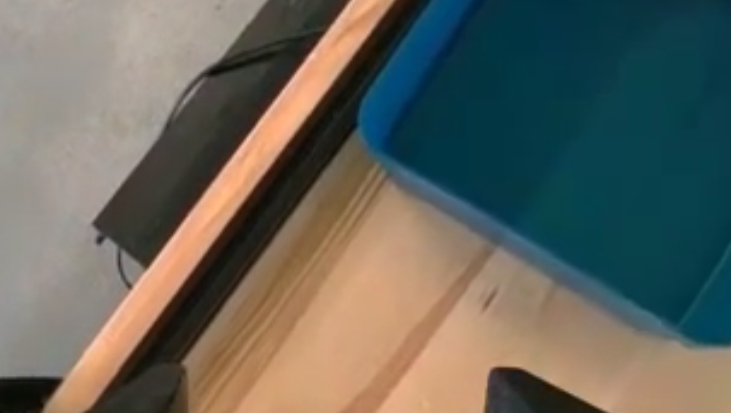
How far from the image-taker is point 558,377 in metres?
0.384

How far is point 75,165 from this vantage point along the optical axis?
1.321 m

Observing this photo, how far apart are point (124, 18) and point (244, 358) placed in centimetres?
113.1

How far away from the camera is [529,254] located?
14.74 inches

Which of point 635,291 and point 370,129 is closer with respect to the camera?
point 370,129

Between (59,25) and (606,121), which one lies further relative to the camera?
(59,25)

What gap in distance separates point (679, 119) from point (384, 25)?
0.155 meters

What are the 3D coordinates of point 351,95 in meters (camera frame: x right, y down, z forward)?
(-0.009, -0.057, 0.415)

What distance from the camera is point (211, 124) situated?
3.423ft

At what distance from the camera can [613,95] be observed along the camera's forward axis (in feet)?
1.359

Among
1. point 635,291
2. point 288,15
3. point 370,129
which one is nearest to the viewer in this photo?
point 370,129

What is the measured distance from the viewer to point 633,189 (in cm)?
40.3

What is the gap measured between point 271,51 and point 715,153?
0.742 m

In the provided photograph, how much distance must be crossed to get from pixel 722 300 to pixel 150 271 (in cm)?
27.8

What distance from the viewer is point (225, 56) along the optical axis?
130.7cm

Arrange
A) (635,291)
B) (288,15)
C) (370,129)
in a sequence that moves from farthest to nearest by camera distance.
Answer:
1. (288,15)
2. (635,291)
3. (370,129)

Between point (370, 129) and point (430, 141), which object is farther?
point (430, 141)

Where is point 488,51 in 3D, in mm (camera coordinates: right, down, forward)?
(62, -79, 423)

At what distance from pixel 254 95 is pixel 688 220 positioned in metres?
0.713

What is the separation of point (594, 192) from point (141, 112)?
107.1 centimetres

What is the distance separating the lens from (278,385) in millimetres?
389

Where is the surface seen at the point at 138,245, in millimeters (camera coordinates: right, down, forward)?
(-276, 47, 922)

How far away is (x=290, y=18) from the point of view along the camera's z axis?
4.217ft
